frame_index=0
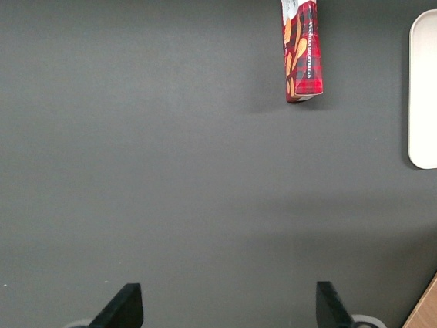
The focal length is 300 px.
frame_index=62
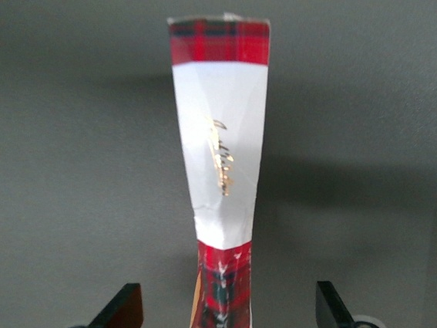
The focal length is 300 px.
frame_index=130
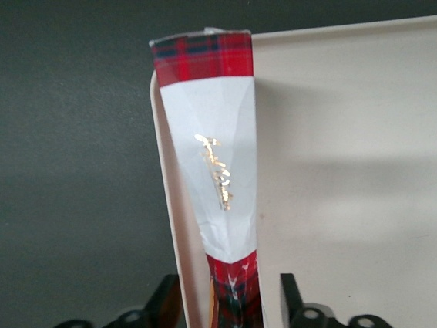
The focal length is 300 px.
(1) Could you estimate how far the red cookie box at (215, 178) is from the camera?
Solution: It's about 12 centimetres away.
